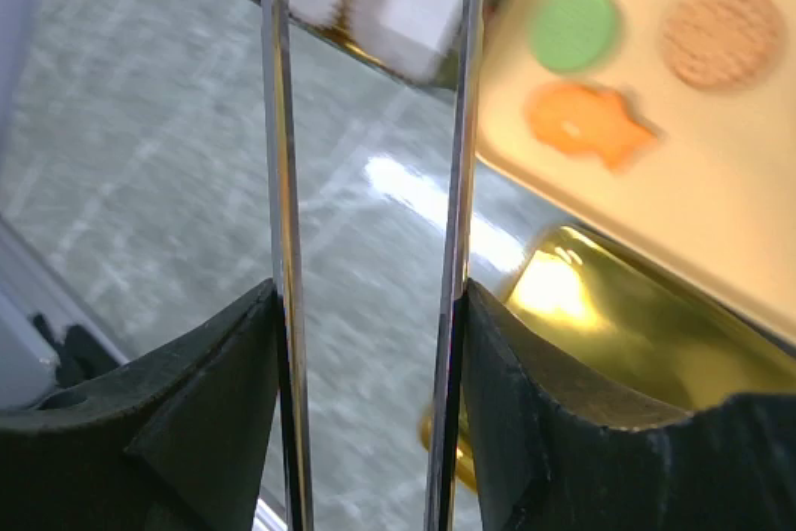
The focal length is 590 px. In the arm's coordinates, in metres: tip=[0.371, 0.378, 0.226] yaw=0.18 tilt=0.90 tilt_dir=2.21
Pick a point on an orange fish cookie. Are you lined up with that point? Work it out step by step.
Orange fish cookie: at (576, 118)
Going straight down, the gripper lands at: (566, 222)
Error right in the picture ≈ 0.008 m
Error up in the picture ≈ 0.054 m
Picture right, in the arm's axes = (cos(yaw), sin(yaw)) = (cos(0.18), sin(0.18)) = (0.984, 0.179)
Picture up, in the arm's axes = (-sin(yaw), cos(yaw)) = (-0.179, 0.984)
Move = error right × picture right + error up × picture up = 0.008 × (0.984, 0.179) + 0.054 × (-0.179, 0.984) = (-0.002, 0.055) m
New position = tip + move = (0.371, 0.378) + (-0.002, 0.055) = (0.369, 0.433) m
Length of the move = √((-0.002)² + 0.055²) = 0.055 m
Lined up (within 0.02 m)? 0.055 ≥ 0.02, so no
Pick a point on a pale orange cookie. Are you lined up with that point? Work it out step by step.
Pale orange cookie: at (722, 30)
Going straight down, the gripper lands at: (566, 222)
Error right in the picture ≈ 0.072 m
Error up in the picture ≈ 0.094 m
Picture right, in the arm's axes = (cos(yaw), sin(yaw)) = (cos(0.18), sin(0.18)) = (0.984, 0.179)
Picture up, in the arm's axes = (-sin(yaw), cos(yaw)) = (-0.179, 0.984)
Move = error right × picture right + error up × picture up = 0.072 × (0.984, 0.179) + 0.094 × (-0.179, 0.984) = (0.054, 0.105) m
New position = tip + move = (0.371, 0.378) + (0.054, 0.105) = (0.425, 0.483) m
Length of the move = √(0.054² + 0.105²) = 0.118 m
Lined up (within 0.02 m)? 0.118 ≥ 0.02, so no
